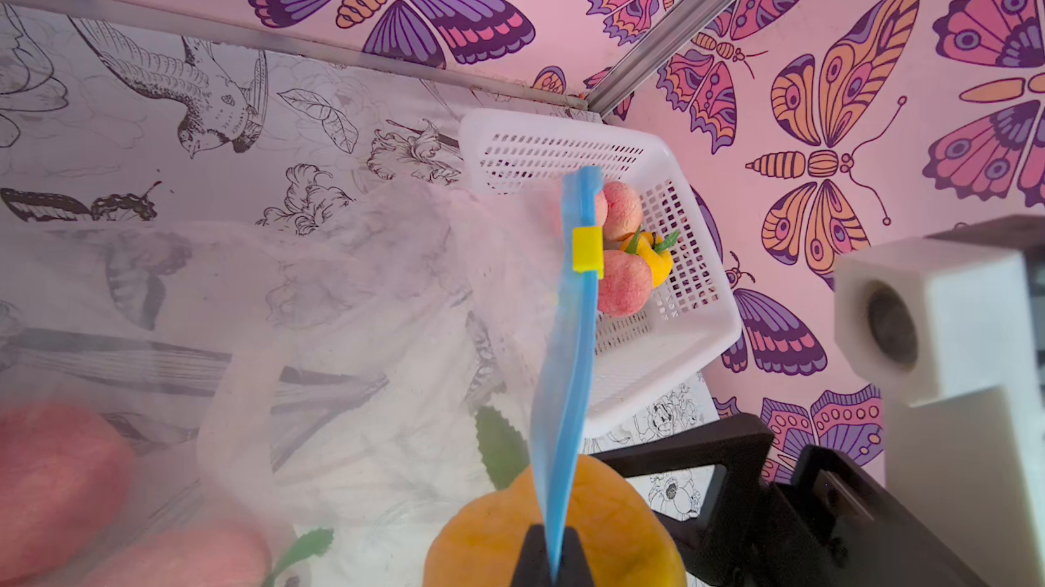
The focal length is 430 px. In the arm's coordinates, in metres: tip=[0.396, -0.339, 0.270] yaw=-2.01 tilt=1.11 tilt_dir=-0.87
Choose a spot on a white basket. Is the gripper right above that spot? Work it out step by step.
White basket: at (500, 133)
Spot straight below the gripper: (444, 549)
Offset right in the picture ≈ 0.065 m
Offset up in the picture ≈ 0.298 m
Picture right, in the arm's axes = (cos(yaw), sin(yaw)) = (cos(-2.01), sin(-2.01)) = (-0.425, -0.905)
Picture up, in the arm's axes = (-sin(yaw), cos(yaw)) = (0.905, -0.425)
Move = offset right * picture right + offset up * picture up = 0.065 * (-0.425, -0.905) + 0.298 * (0.905, -0.425) = (0.242, -0.185) m
Goal = tip + move = (0.396, -0.339) + (0.242, -0.185) = (0.638, -0.524) m
Distance to move = sqrt(0.242^2 + (-0.185)^2) = 0.305 m
Lined up (within 0.02 m)? 0.305 >= 0.02, so no
